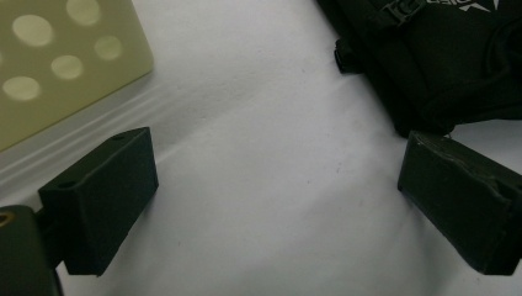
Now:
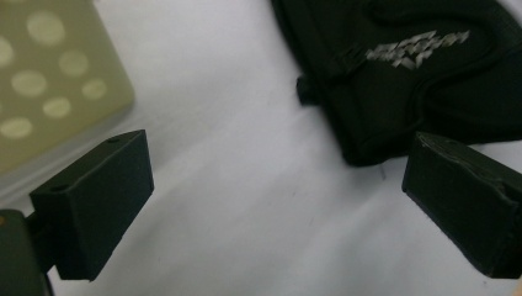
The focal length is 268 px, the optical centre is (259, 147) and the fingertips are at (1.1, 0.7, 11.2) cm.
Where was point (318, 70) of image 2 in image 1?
[362, 27]
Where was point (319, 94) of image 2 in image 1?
[363, 55]
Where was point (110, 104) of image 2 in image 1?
[128, 71]
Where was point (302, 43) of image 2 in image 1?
[340, 3]
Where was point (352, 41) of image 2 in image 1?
out of view
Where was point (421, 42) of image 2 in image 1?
out of view
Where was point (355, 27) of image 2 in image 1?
out of view
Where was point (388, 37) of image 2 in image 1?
out of view
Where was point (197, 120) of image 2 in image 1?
[223, 90]
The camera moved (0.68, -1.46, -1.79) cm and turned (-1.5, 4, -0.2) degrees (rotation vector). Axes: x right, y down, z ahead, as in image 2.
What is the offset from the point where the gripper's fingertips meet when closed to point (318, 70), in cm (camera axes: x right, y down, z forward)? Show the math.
In image 1: (362, 27)
Lens distortion: small
Without the rotation = (362, 27) rotated by (1.5, -4, 0.2) degrees = (343, 22)
Parallax in y = 22 - 70 = -48 px
Pixels from centre = 22 - 147 = -125 px
Depth = (focal length * move down - pixels from centre * move ahead) / parallax = (268 * (-1.46) - (-125) * (-1.79)) / (-48) = (-391.28 - 223.75) / (-48) = -615.03 / (-48) = 12.8 cm
Right of the camera = (x - centre x) * depth / focal length = (318 - 259) * 12.8 / 268 = 2.8 cm
Down from the camera = (y - centre y) * depth / focal length = (70 - 147) * 12.8 / 268 = -3.7 cm
Offset = (right, down, depth) - fingertips = (2.8, -3.7, 12.8) - (1.1, 0.7, 11.2) = (1.7, -4.4, 1.6) cm
Is that point where the fingertips would close? no
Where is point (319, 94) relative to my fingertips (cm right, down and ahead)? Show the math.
In image 1: (363, 55)
Lens distortion: small
Without the rotation = (363, 55) rotated by (1.5, -4, 0.2) degrees = (343, 50)
Parallax in y = 50 - 94 = -44 px
Pixels from centre = 50 - 147 = -97 px
Depth = (focal length * move down - pixels from centre * move ahead) / parallax = (268 * (-1.46) - (-97) * (-1.79)) / (-44) = (-391.28 - 173.63) / (-44) = -564.91 / (-44) = 12.8 cm
Right of the camera = (x - centre x) * depth / focal length = (319 - 259) * 12.8 / 268 = 2.9 cm
Down from the camera = (y - centre y) * depth / focal length = (94 - 147) * 12.8 / 268 = -2.5 cm
Offset = (right, down, depth) - fingertips = (2.9, -2.5, 12.8) - (1.1, 0.7, 11.2) = (1.8, -3.2, 1.6) cm
Is that point where the fingertips would close? no
